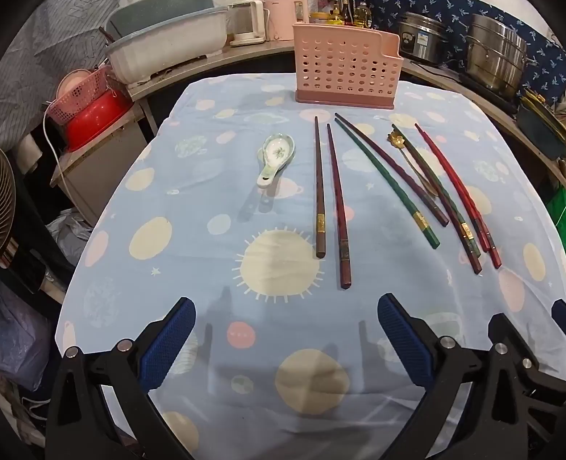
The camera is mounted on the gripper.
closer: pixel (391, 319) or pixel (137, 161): pixel (391, 319)
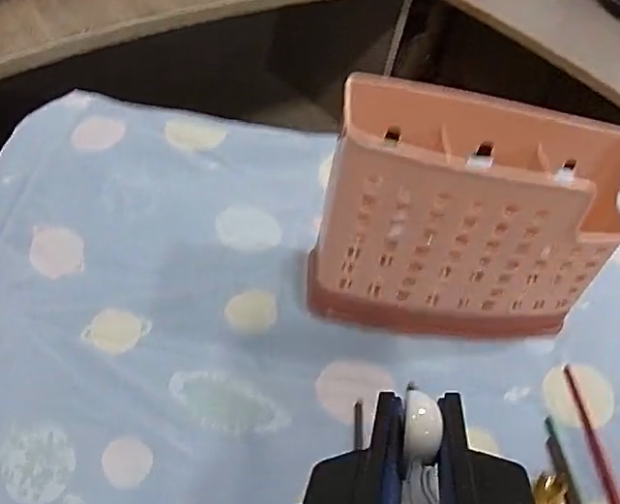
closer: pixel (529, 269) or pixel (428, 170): pixel (428, 170)
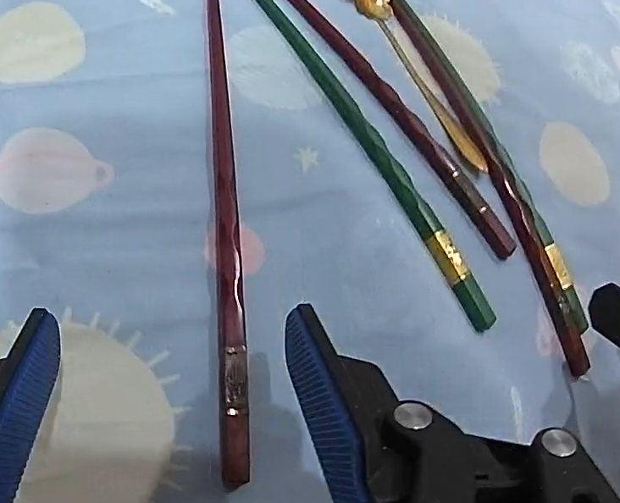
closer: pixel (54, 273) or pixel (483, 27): pixel (54, 273)
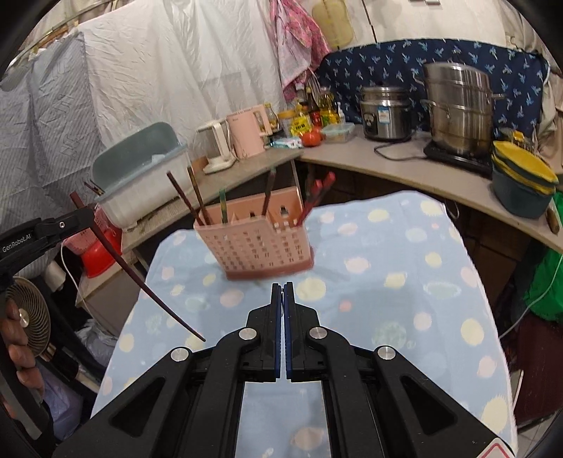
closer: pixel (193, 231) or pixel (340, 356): pixel (340, 356)
